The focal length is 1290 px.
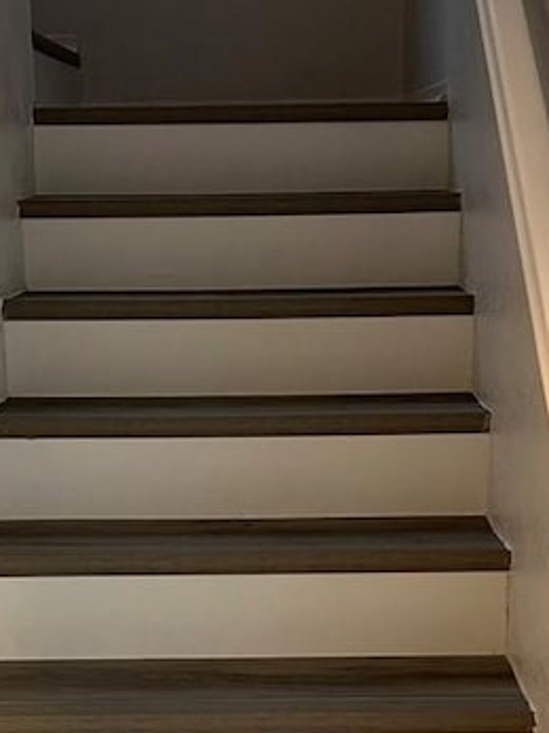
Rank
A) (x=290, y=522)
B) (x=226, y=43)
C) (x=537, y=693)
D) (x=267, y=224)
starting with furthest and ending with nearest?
(x=226, y=43), (x=267, y=224), (x=290, y=522), (x=537, y=693)

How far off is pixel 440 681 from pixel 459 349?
0.76 meters

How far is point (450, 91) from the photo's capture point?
9.91ft

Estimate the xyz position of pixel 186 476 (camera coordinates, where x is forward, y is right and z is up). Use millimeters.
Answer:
(2292, -156, -196)

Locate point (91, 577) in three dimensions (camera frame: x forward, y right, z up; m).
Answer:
(2.07, -0.30, -0.34)

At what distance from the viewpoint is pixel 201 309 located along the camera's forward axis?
8.28ft

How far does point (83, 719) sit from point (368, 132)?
160 cm

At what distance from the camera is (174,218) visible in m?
2.74

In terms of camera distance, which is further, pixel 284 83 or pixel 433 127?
pixel 284 83

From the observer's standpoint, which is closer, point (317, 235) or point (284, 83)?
point (317, 235)

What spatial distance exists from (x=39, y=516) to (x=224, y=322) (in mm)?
516

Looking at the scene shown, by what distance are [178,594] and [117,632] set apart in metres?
0.12

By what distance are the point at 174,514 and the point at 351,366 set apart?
47 centimetres

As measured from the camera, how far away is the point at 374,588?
2077 millimetres

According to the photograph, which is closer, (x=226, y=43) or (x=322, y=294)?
(x=322, y=294)

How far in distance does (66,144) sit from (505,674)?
1642mm

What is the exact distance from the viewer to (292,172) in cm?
301

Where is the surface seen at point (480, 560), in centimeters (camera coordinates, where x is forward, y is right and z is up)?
(207, 33, -31)

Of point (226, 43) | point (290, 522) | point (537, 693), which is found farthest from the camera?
point (226, 43)

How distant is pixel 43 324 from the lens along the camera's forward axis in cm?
253

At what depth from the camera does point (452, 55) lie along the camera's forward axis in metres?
3.03

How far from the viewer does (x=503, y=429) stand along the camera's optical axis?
2172 mm

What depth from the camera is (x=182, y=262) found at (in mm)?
2747
